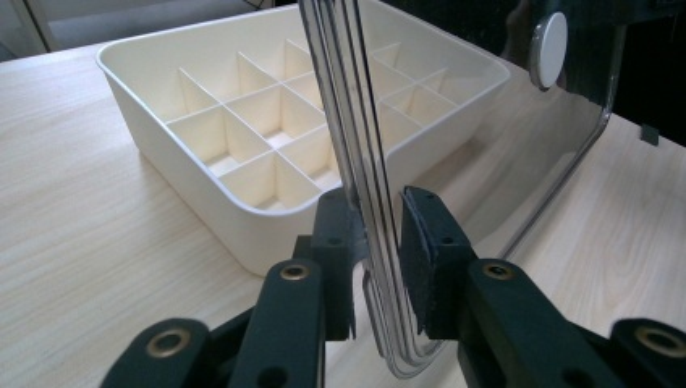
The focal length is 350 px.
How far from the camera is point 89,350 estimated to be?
18.6cm

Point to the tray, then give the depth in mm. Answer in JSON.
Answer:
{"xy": [162, 89], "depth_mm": 287}

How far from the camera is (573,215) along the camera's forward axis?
32.3cm

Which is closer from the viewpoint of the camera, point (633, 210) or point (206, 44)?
point (206, 44)

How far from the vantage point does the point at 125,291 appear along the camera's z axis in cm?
20.9

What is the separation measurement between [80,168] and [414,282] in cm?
28.2

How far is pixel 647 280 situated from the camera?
28.4 cm

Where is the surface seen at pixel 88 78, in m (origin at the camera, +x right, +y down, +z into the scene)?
(-0.247, -0.112, 0.337)

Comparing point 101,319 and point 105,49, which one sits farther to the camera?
point 105,49

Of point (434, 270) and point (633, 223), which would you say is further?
point (633, 223)

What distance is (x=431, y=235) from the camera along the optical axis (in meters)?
0.080

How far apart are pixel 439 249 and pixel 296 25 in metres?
0.343

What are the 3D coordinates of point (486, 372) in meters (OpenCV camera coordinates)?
(0.027, 0.034, 0.066)

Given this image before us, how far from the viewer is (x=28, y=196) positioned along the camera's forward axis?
241 mm

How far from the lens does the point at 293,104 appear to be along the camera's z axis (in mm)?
299

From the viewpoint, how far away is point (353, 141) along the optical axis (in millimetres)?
78

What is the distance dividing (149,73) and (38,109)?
0.114 m

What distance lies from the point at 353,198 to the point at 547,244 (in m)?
0.270
